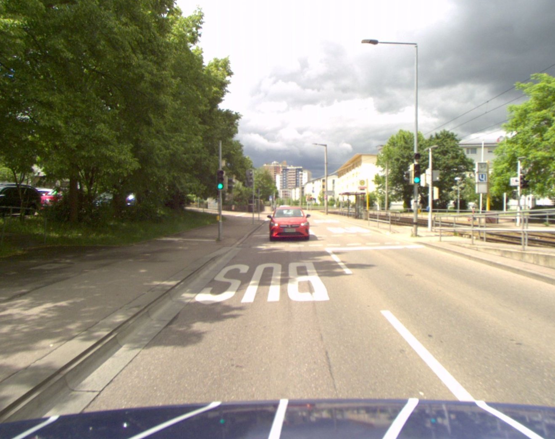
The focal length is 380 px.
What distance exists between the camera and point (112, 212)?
1907cm

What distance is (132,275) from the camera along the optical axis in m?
8.47

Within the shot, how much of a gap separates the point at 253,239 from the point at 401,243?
22.0 feet

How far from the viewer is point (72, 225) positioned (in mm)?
16703

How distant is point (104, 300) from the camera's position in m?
6.32

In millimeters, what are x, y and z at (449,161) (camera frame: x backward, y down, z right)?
(-49318, -7548, 22553)

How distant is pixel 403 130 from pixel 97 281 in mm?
59603

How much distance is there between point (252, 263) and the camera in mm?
11084

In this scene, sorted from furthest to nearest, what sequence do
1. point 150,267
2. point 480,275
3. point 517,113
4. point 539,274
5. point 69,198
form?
1. point 517,113
2. point 69,198
3. point 150,267
4. point 480,275
5. point 539,274

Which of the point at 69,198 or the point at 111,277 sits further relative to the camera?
the point at 69,198

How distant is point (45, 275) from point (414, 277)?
823cm

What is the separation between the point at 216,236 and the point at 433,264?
11143mm

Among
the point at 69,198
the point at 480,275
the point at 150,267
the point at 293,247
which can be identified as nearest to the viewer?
the point at 480,275

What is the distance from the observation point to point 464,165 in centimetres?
5220

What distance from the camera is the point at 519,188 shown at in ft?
74.1

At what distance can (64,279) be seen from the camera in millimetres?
7930

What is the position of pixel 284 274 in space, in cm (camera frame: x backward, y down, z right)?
(-894, 127, 16)

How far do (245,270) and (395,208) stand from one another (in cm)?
6738

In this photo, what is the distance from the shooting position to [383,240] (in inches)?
685

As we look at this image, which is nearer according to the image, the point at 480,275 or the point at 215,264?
the point at 480,275

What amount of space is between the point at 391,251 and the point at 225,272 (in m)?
6.43

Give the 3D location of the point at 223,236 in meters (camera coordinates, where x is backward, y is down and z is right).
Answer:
(-19.06, 0.82, -2.65)

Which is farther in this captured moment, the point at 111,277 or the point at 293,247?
the point at 293,247
